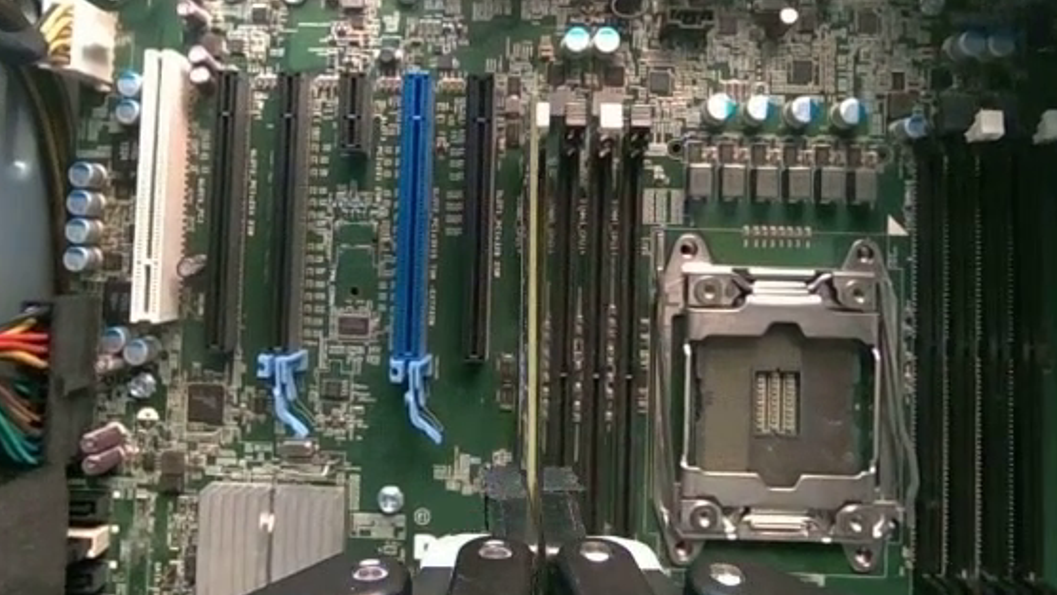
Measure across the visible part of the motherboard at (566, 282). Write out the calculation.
True span ≈ 30.7 cm
Endpoints: (104, 302), (1055, 262)
Span in pixels = sqrt((1055 - 104)^2 + (302 - 262)^2) = 952 px
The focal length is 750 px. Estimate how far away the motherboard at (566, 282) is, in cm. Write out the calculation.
Distance = focal length * true span / span in pixels = 750 * 30.7 / 952 = 24.2 cm
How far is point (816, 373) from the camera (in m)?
0.235
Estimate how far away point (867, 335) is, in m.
0.231
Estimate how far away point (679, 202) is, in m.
0.242
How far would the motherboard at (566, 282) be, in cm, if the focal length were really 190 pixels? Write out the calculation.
Distance = focal length * true span / span in pixels = 190 * 30.7 / 952 = 6.1 cm
